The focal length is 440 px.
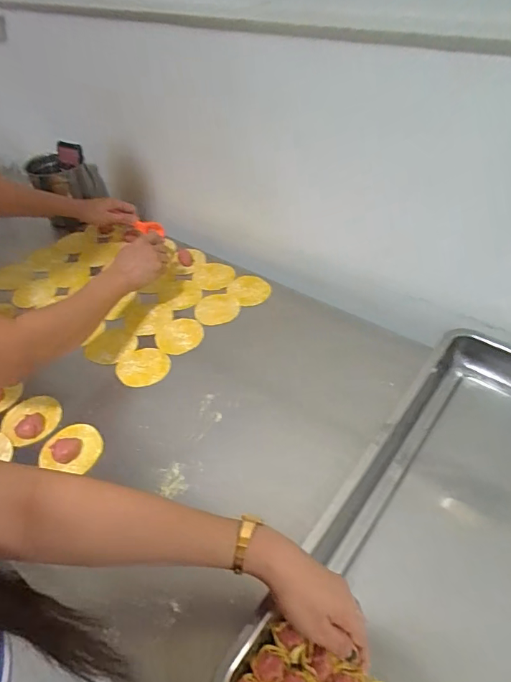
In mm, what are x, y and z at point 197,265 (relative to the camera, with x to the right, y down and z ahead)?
(-118, -154, 887)

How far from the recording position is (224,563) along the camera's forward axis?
372 millimetres

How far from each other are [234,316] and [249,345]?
7.3cm

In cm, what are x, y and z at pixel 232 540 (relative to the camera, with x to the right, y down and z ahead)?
(-2.0, 17.2, 37.6)

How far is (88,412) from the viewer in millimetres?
652

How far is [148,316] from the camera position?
2.611 ft

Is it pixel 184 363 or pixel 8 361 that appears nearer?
pixel 8 361

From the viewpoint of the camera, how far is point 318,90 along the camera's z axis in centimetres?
82.3

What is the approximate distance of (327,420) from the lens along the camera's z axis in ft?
2.084

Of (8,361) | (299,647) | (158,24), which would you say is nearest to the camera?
(299,647)

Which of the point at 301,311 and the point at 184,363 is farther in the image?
the point at 301,311

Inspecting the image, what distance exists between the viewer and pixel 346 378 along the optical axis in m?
0.674

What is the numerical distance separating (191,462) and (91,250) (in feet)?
1.941

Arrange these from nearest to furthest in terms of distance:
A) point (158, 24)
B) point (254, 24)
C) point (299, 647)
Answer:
point (299, 647) < point (254, 24) < point (158, 24)

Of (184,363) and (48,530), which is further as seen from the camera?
(184,363)

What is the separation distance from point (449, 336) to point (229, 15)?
1.830 feet

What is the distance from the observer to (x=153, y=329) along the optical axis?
76.4cm

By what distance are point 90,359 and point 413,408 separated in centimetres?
51.2

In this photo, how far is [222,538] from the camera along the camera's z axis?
0.374 metres

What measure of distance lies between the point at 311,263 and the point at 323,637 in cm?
61.9

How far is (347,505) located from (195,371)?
1.027ft

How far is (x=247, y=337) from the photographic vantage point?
74.4 centimetres

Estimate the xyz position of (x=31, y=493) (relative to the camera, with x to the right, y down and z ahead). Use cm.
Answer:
(-17.2, 11.8, 33.6)
